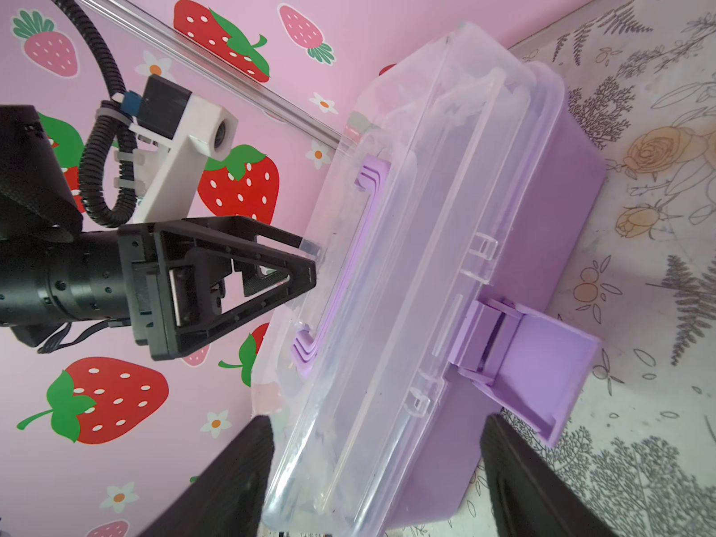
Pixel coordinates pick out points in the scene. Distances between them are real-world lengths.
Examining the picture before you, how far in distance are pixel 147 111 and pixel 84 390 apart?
0.671 m

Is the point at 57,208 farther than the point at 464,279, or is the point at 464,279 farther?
the point at 57,208

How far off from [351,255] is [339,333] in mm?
36

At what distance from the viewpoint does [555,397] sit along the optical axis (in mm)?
126

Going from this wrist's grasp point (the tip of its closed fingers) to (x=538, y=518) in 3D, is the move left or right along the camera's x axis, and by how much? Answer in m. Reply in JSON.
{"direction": "right", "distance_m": 0.033}

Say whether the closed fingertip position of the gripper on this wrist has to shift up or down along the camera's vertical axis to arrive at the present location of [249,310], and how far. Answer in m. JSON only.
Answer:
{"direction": "up", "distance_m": 0.027}

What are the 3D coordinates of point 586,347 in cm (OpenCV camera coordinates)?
(9.5, 3.1, 11.9)

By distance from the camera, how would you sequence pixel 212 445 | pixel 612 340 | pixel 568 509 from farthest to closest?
pixel 212 445, pixel 612 340, pixel 568 509

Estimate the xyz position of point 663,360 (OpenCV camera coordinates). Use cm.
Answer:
(14.2, 4.0, 13.1)

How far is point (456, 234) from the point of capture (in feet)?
0.459

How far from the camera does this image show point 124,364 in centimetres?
64.4

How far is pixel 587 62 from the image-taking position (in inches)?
8.24

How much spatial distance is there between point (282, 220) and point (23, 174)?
0.557m

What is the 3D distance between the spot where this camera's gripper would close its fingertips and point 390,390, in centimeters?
5.4

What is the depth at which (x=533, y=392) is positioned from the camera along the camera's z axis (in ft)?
0.443

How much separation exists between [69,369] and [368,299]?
0.739 metres

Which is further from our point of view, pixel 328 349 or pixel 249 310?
pixel 249 310

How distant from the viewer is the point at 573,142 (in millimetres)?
153

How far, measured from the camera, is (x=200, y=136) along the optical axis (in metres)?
0.191

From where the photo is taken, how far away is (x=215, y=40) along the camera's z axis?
552 mm

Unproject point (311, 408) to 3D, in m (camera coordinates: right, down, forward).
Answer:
(-0.022, 0.062, 0.147)

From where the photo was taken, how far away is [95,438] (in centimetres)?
64.3

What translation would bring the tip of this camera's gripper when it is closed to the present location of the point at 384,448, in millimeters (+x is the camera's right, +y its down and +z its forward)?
(8, 34, 54)

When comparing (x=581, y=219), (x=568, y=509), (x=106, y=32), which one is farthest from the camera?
(x=106, y=32)

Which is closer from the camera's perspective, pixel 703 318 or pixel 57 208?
pixel 703 318

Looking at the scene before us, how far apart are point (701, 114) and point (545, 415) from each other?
0.548ft

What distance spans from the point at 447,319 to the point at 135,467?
82.9 centimetres
